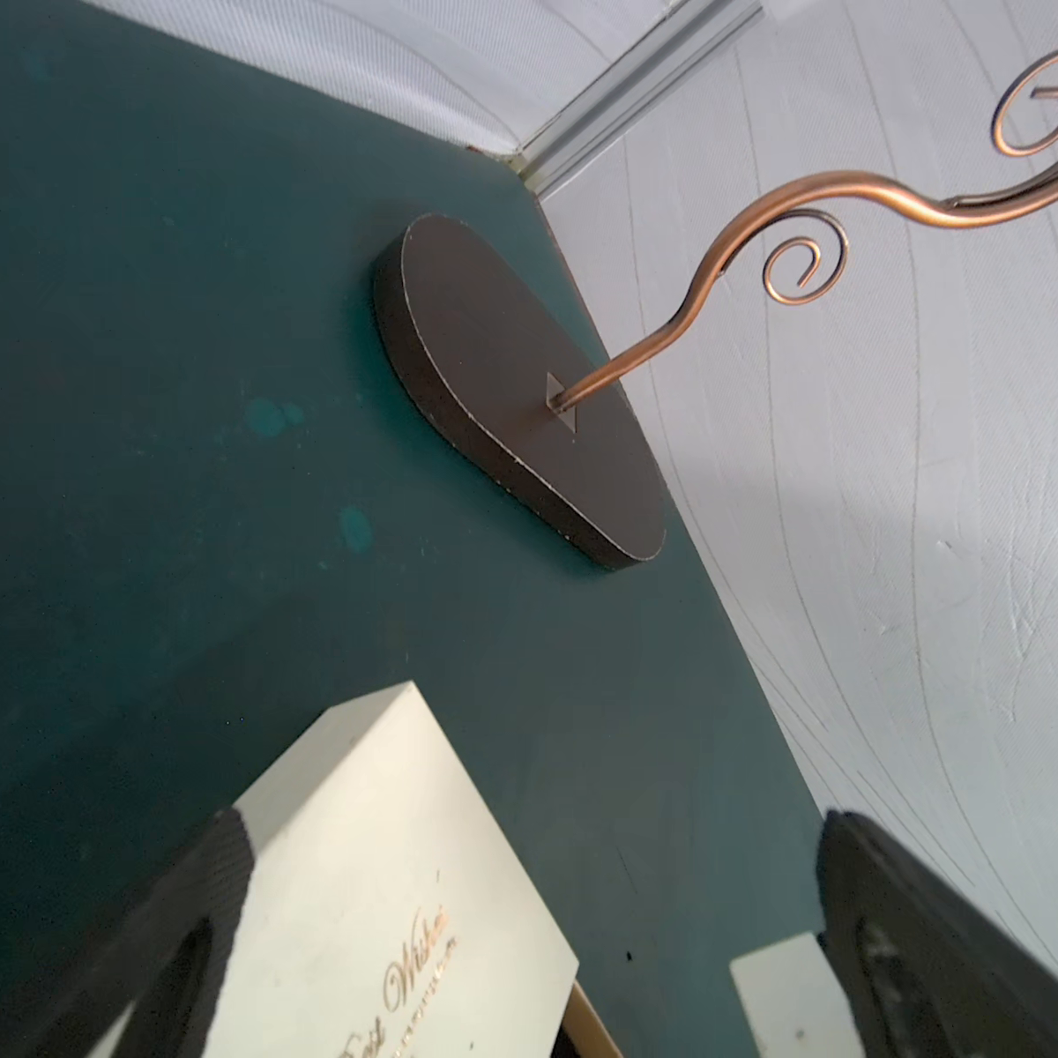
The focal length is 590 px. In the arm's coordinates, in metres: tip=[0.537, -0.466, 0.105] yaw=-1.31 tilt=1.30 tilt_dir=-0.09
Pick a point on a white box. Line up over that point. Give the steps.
White box: pixel (400, 949)
Where the gripper would land: (368, 880)
Gap right in the image ≈ 0.011 m
Gap up in the image ≈ -0.010 m
Image right, in the arm's axes = (cos(yaw), sin(yaw)) = (cos(-1.31), sin(-1.31)) = (0.258, -0.966)
Image up, in the arm's axes = (-sin(yaw), cos(yaw)) = (0.966, 0.258)
Move = gap right · image right + gap up · image up = 0.011 · (0.258, -0.966) + (-0.010) · (0.966, 0.258) = (-0.007, -0.013) m
New position = tip + move = (0.537, -0.466) + (-0.007, -0.013) = (0.530, -0.479) m
Length of the move = √((-0.007)² + (-0.013)²) = 0.015 m
Lined up already (within 0.02 m)? 0.015 < 0.02, so yes
